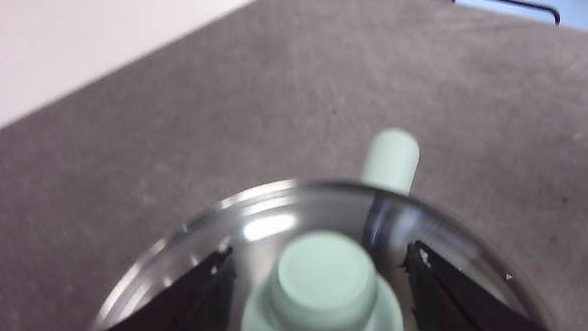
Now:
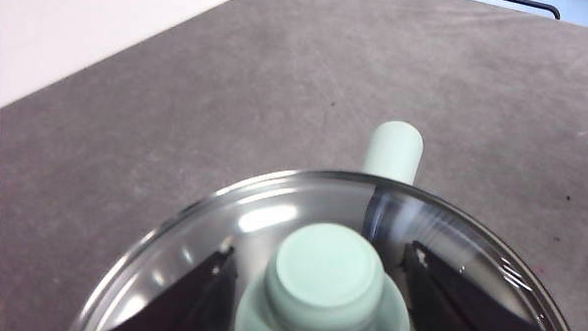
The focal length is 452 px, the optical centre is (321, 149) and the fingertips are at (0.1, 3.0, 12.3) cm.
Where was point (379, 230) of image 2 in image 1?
[379, 236]
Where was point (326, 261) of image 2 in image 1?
[323, 269]
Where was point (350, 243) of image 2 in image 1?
[346, 251]
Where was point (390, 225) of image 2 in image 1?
[389, 232]
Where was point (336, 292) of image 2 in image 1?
[332, 296]
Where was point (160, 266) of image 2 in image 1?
[170, 273]
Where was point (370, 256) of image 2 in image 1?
[364, 263]
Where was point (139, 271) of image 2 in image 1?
[150, 278]
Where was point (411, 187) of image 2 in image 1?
[406, 198]
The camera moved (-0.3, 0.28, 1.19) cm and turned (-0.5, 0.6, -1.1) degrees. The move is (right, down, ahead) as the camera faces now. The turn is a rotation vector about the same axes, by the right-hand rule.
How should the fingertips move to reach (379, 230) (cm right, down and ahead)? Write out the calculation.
In image 1: (379, 236)
Lens distortion: small
With the camera's turn undone = (379, 236) rotated by (0.5, -0.6, 1.1) degrees = (372, 233)
Parallax in x = 372 - 379 = -7 px, too small to triangulate
Estimated depth ≈ 19.3 cm
Right of the camera = (x - centre x) * depth / focal length = (379 - 321) * 19.3 / 452 = 2.5 cm
Down from the camera = (y - centre y) * depth / focal length = (230 - 149) * 19.3 / 452 = 3.5 cm
Offset = (right, down, depth) - fingertips = (2.5, 3.5, 19.3) - (0.1, 3.0, 12.3) = (2.4, 0.5, 7.0) cm
Between the fingers? no
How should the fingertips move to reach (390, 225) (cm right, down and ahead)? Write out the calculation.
In image 1: (389, 232)
Lens distortion: small
With the camera's turn undone = (389, 232) rotated by (0.5, -0.6, 1.1) degrees = (383, 229)
Parallax in x = 383 - 390 = -7 px, too small to triangulate
Estimated depth ≈ 19.2 cm
Right of the camera = (x - centre x) * depth / focal length = (390 - 321) * 19.2 / 452 = 2.9 cm
Down from the camera = (y - centre y) * depth / focal length = (225 - 149) * 19.2 / 452 = 3.2 cm
Offset = (right, down, depth) - fingertips = (2.9, 3.2, 19.2) - (0.1, 3.0, 12.3) = (2.8, 0.2, 6.9) cm
Between the fingers? no
